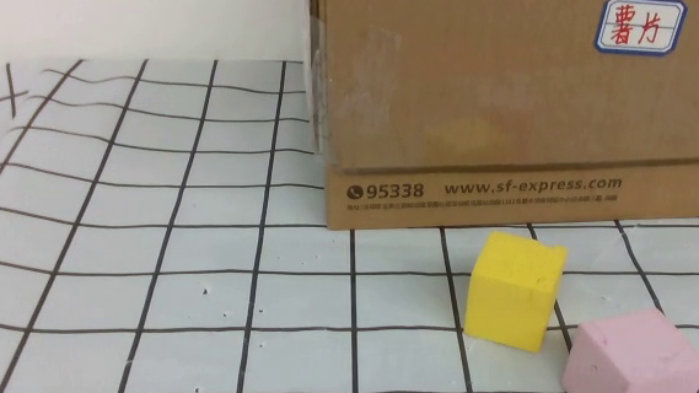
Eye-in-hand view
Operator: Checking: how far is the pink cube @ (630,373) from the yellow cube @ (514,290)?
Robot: Roughly 0.059 m.
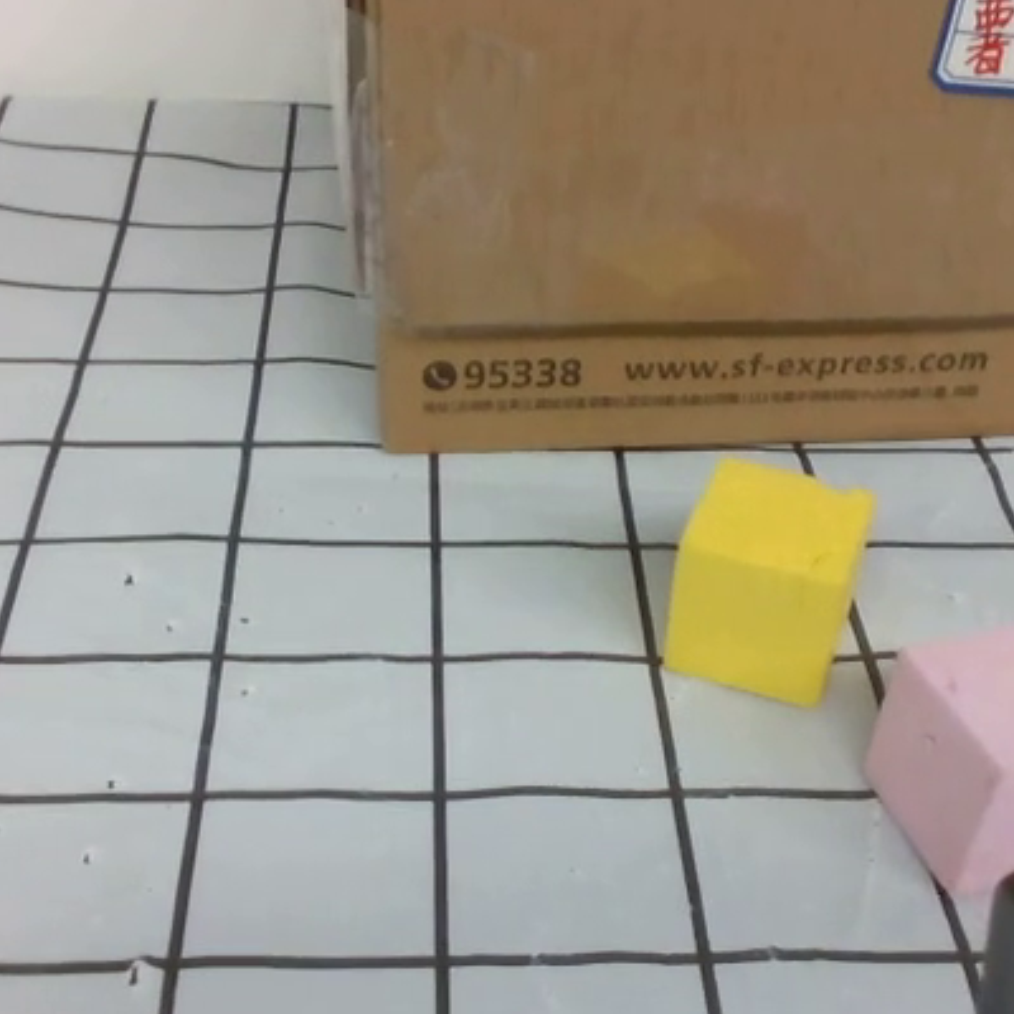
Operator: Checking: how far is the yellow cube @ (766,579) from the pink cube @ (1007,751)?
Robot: Roughly 0.059 m.
